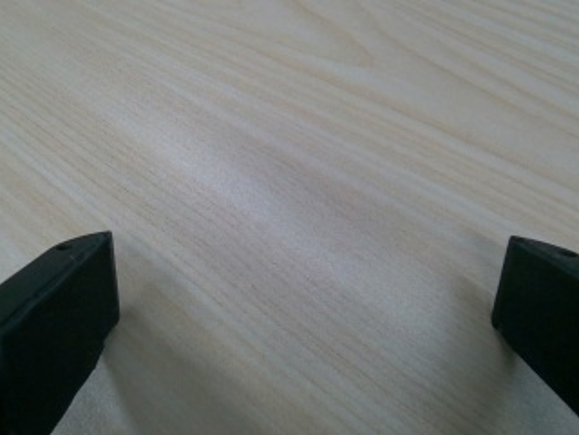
Tell which is farther away: the spot at <525, 194> or the spot at <315, 323>.
spot at <525, 194>
Where along the depth axis is the spot at <350, 82>, counting from the camera (cm)? No need to be exact.
14
Could you estimate how far the spot at <292, 388> is from the camera (cm)? No need to be exact.
9
